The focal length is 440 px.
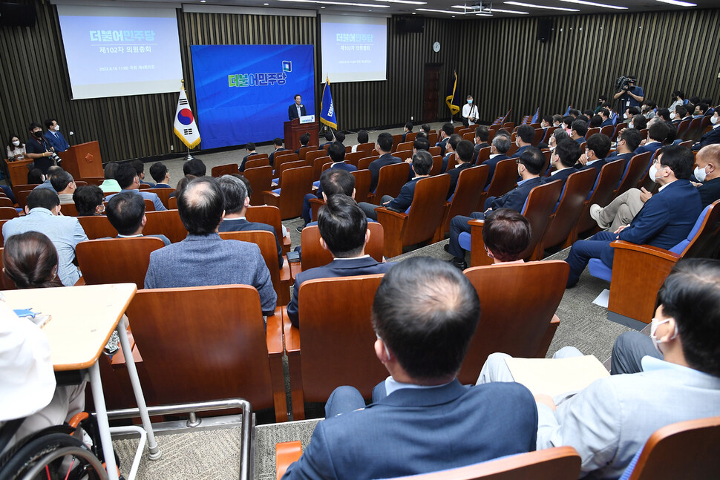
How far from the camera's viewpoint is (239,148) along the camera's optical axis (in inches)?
465

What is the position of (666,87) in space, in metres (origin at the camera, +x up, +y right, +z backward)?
(4.02, 8.10, -11.73)

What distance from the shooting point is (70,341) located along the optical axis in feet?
4.19

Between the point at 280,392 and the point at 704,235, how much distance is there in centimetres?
263

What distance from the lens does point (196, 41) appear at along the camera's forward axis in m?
10.3

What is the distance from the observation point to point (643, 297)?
113 inches

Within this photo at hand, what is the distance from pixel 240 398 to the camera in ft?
6.47

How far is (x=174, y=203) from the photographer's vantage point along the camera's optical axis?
421 centimetres

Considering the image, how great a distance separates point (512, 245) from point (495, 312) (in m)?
0.44

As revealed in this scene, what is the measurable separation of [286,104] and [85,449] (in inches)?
464

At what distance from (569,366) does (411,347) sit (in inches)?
40.8

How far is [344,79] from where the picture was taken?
13078mm

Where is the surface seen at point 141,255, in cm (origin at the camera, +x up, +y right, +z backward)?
(-9, -123, -251)

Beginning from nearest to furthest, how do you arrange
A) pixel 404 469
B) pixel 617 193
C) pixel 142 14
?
pixel 404 469 → pixel 617 193 → pixel 142 14

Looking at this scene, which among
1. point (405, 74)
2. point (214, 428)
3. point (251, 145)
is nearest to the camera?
point (214, 428)

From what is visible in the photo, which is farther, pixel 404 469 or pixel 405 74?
pixel 405 74

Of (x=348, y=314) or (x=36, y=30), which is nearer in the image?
(x=348, y=314)

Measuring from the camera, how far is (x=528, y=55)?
14.1 meters

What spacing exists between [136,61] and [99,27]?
0.87 m

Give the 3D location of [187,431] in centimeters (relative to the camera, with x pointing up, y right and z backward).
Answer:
(-85, -77, -198)

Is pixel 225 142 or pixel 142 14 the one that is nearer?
pixel 142 14

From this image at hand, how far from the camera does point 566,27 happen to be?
13.1 meters

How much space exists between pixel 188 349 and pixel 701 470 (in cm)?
167
